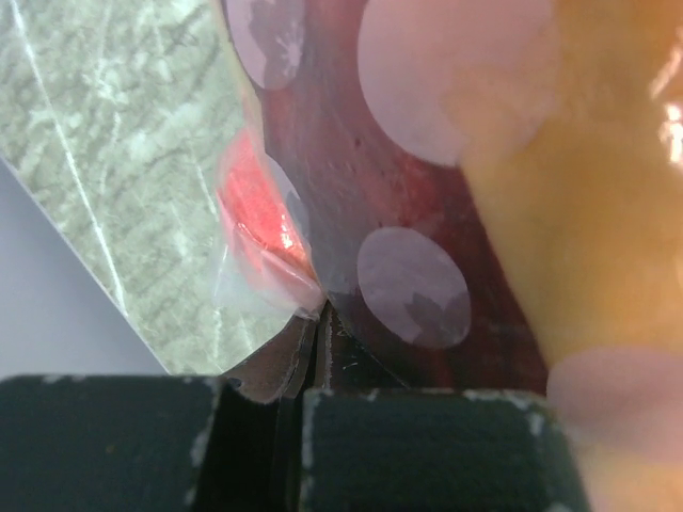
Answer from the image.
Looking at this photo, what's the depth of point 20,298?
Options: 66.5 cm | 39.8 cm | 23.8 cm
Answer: 23.8 cm
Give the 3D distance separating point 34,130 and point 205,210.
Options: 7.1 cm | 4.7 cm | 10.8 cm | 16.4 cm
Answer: 10.8 cm
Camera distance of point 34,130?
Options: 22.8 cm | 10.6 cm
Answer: 22.8 cm
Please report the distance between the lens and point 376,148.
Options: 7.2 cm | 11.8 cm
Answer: 7.2 cm
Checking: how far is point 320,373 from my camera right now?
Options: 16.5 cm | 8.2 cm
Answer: 8.2 cm
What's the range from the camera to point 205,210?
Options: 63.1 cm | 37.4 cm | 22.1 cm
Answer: 22.1 cm
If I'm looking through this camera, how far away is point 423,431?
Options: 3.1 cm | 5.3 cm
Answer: 3.1 cm
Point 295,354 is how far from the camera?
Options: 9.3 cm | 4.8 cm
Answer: 9.3 cm
